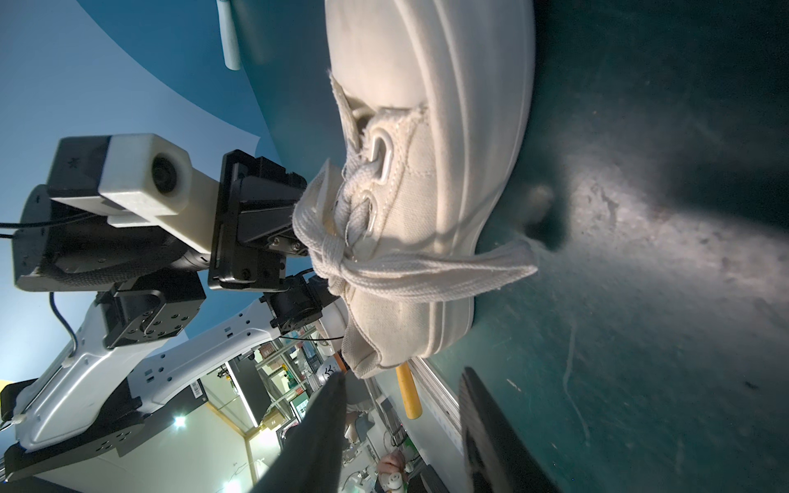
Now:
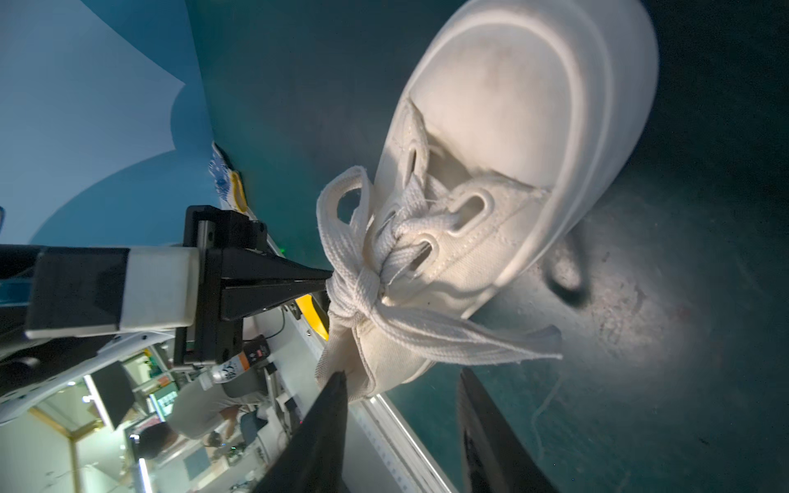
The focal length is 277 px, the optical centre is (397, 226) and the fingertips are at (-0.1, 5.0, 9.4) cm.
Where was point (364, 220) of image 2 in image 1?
[324, 196]
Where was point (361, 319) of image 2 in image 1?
[342, 285]
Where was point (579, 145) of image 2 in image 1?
[425, 48]
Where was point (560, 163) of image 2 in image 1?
[419, 74]
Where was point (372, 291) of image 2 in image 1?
[337, 252]
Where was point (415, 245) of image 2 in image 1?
[360, 203]
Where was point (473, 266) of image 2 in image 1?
[405, 209]
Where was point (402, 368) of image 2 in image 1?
[397, 331]
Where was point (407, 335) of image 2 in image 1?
[374, 281]
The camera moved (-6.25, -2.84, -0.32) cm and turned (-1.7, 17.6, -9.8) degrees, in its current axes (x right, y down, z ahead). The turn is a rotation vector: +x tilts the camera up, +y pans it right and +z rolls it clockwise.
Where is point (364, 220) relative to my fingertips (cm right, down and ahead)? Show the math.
In image 1: (324, 196)
Lens distortion: small
Without the rotation = (324, 196) rotated by (1.7, -17.6, 9.8) degrees = (230, 161)
Parallax in x = 230 - 364 = -134 px
Pixels from centre = 230 - 397 = -167 px
Depth = (focal length × move right - pixels from centre × move ahead) / parallax = (277 × (-6.25) - (-167) × (-0.32)) / (-134) = (-1731.25 - 53.44) / (-134) = -1784.69 / (-134) = 13.3 cm
Right of the camera = (x - centre x) × depth / focal length = (364 - 397) × 13.3 / 277 = -1.6 cm
Down from the camera = (y - centre y) × depth / focal length = (220 - 226) × 13.3 / 277 = -0.3 cm
From the fingertips = (right, down, depth) - fingertips = (-1.6, -0.3, 13.3) - (-0.1, 5.0, 9.4) = (-1.5, -5.3, 3.9) cm
Would closing now pinch that exact spot? no
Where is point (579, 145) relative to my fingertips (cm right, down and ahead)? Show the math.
In image 1: (425, 48)
Lens distortion: small
Without the rotation = (425, 48) rotated by (1.7, -17.6, 9.8) degrees = (371, 36)
Parallax in x = 371 - 579 = -208 px
Pixels from centre = 371 - 397 = -26 px
Depth = (focal length × move right - pixels from centre × move ahead) / parallax = (277 × (-6.25) - (-26) × (-0.32)) / (-208) = (-1731.25 - 8.32) / (-208) = -1739.57 / (-208) = 8.4 cm
Right of the camera = (x - centre x) × depth / focal length = (579 - 397) × 8.4 / 277 = 5.5 cm
Down from the camera = (y - centre y) × depth / focal length = (145 - 226) × 8.4 / 277 = -2.5 cm
From the fingertips = (right, down, depth) - fingertips = (5.5, -2.5, 8.4) - (-0.1, 5.0, 9.4) = (5.6, -7.5, -1.0) cm
Would closing now pinch that exact spot? no
